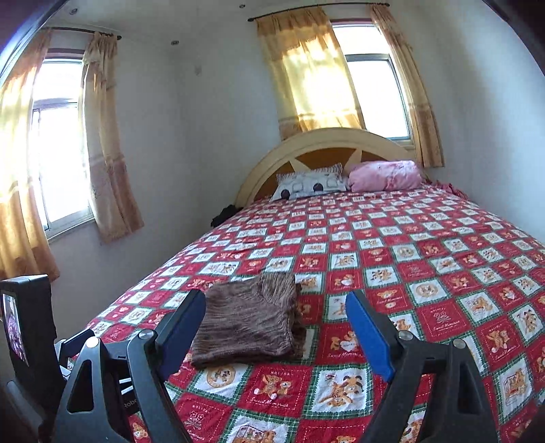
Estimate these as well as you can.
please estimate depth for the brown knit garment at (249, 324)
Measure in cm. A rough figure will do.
36 centimeters.
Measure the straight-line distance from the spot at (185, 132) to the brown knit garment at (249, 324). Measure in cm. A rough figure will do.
235 centimeters.
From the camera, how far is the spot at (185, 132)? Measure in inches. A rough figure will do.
80 inches.
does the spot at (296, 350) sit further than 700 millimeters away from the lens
No.
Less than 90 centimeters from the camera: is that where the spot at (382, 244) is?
Yes.
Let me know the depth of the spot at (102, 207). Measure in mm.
1052 millimeters.
